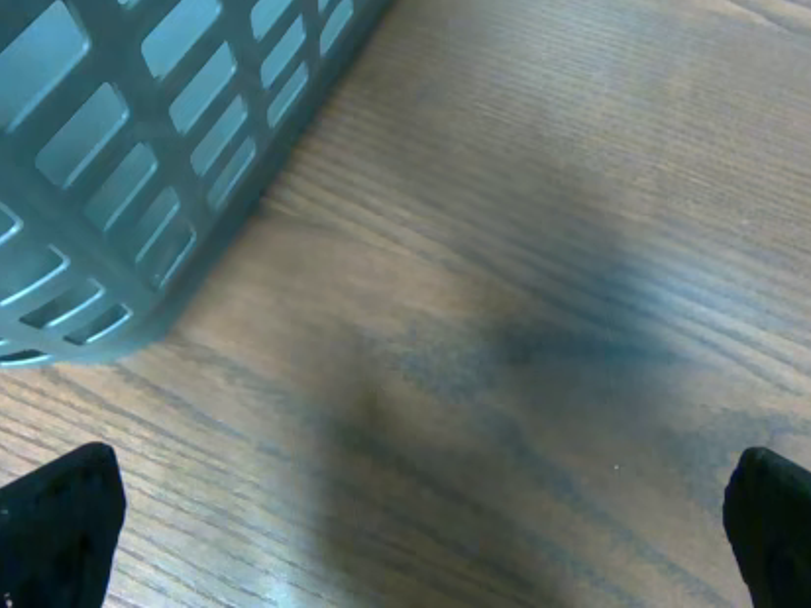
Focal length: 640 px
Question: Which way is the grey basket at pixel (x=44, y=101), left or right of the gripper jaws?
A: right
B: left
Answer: B

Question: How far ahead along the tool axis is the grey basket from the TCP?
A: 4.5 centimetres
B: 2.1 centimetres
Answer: A

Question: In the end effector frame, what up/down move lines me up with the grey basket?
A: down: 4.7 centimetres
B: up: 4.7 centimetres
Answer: B

